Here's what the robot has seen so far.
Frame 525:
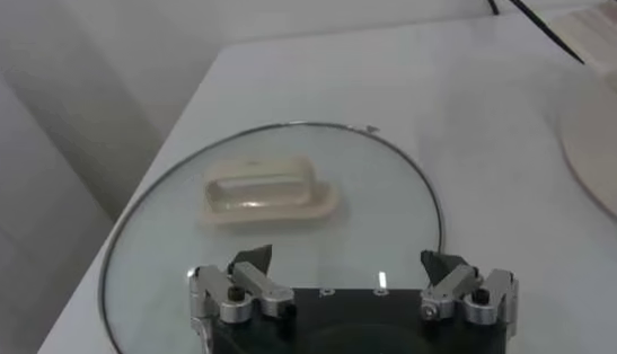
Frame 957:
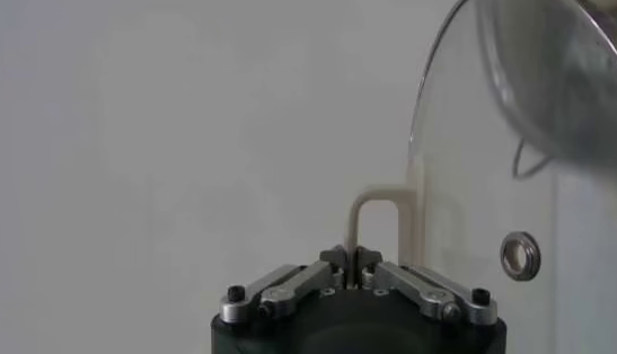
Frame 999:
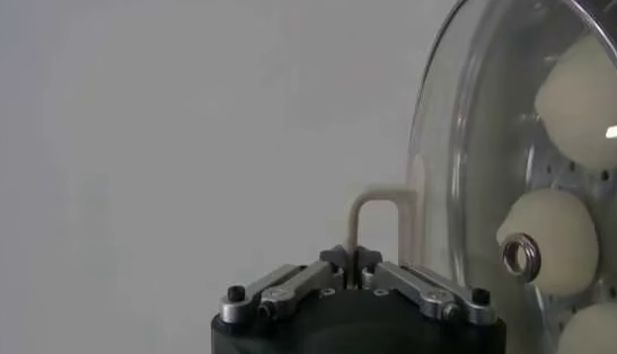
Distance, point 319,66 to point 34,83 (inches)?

approximately 18 in

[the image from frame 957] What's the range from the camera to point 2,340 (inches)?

approximately 25 in

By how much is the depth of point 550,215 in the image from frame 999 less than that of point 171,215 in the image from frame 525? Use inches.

5 in

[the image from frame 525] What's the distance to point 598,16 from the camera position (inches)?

approximately 9 in

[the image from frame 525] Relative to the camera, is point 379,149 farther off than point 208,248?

yes

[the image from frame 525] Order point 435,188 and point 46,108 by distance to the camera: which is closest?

point 435,188

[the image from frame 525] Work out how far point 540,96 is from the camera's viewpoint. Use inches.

approximately 16 in

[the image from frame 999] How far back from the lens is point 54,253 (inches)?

approximately 24 in

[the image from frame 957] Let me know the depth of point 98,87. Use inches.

approximately 24 in

